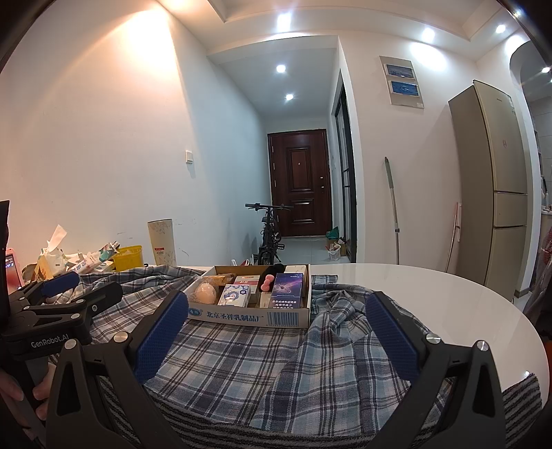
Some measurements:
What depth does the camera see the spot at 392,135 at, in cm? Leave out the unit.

133.5

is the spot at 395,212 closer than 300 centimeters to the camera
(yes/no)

yes

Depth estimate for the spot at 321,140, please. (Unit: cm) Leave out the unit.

395.2

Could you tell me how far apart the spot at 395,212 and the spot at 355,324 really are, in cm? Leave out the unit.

138.5

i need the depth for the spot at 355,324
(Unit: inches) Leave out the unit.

11.0

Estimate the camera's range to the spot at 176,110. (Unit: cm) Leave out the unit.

119.2

